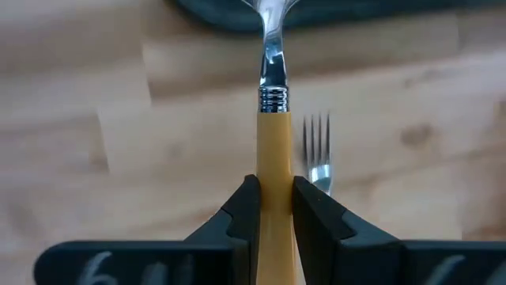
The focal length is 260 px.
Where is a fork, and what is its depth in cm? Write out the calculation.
Position in the image: (317, 153)
Edges: (303, 156), (330, 154)
Span in pixels = sqrt((330 - 303)**2 + (156 - 154)**2) = 27 px
Actual span ~ 2.4 cm
Depth = focal length * actual span / span in pixels = 260 * 2.4 / 27 = 23.1 cm
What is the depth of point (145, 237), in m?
0.203
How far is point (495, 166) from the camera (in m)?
0.254
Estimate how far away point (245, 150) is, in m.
0.212
